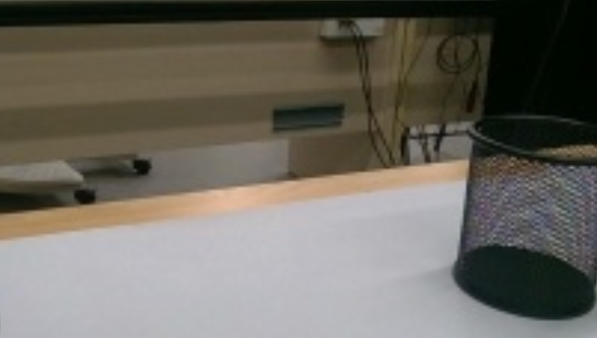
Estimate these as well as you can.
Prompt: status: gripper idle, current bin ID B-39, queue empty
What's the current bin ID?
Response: B-39

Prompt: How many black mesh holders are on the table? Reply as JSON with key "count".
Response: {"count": 1}

Prompt: How far is the cup at (x=539, y=214) from the point at (x=568, y=327)?
Response: 67mm

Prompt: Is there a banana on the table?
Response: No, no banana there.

Prompt: Camera distance of the cup at (x=539, y=214)?
Response: 366mm

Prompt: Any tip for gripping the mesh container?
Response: Pinch the rim gently, don't crush the mesh.

Prompt: Which of the point at (x=375, y=244) and the point at (x=429, y=54) is at the greater distance from the camera?
Response: The point at (x=429, y=54)

